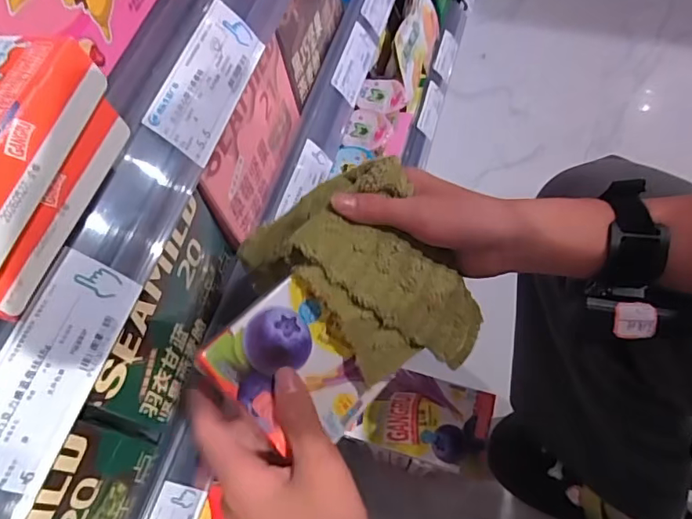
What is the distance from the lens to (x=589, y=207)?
0.338 m

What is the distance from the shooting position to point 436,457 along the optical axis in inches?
21.88

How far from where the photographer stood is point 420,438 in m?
0.566

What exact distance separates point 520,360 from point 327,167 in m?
0.359

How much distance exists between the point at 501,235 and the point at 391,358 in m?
0.107

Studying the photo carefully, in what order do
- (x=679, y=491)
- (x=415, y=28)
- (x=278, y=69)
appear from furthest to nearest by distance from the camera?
(x=415, y=28)
(x=679, y=491)
(x=278, y=69)

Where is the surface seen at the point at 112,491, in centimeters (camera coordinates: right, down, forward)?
(-14.5, 14.5, 32.8)

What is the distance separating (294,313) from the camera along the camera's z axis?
0.306 metres

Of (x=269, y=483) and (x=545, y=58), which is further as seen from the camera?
(x=545, y=58)

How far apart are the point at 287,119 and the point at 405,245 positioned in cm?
20.1

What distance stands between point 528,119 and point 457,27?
0.770 ft

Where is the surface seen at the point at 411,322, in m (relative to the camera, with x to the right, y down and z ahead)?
(0.042, 0.040, 0.328)

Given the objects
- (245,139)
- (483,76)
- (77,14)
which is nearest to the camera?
(77,14)

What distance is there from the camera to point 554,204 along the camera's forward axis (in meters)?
0.340

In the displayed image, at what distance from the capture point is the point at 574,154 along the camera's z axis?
0.997 metres

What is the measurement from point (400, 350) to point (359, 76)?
36.0 cm

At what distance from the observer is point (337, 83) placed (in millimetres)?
545

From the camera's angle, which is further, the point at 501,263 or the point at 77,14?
the point at 501,263

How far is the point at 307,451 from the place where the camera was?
264mm

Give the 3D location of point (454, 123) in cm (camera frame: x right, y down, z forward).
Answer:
(21.7, -27.2, 102.4)

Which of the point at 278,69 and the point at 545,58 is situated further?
the point at 545,58

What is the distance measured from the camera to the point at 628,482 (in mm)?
543

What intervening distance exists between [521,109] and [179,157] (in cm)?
91.0
